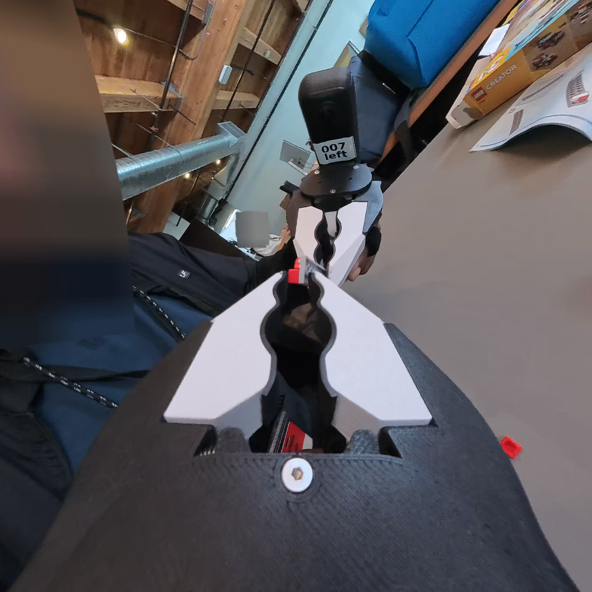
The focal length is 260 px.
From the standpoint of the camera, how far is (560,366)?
146 millimetres

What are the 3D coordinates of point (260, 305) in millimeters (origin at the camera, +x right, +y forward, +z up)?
(-14, 104, -3)

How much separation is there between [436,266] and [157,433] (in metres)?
0.304

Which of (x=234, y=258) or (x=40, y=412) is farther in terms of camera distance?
(x=234, y=258)

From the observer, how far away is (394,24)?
2.575 feet

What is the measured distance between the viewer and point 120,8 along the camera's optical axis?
2705 mm

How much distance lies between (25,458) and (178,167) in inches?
178.05

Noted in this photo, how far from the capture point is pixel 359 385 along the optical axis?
0.073 meters

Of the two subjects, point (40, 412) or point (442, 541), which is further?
point (40, 412)

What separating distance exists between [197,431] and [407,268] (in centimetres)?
32.9

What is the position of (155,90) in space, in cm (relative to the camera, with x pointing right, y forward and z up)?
(-190.7, 354.6, 278.7)

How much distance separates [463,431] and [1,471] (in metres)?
0.307

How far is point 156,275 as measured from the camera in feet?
1.288

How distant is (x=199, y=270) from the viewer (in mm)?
443

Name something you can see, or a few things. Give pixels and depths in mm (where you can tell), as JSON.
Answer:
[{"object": "plate", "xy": [304, 271]}, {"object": "open instruction booklet", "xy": [552, 119], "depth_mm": 224}]

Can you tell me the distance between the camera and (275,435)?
31.6 centimetres

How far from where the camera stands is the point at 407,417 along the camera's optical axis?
0.065m
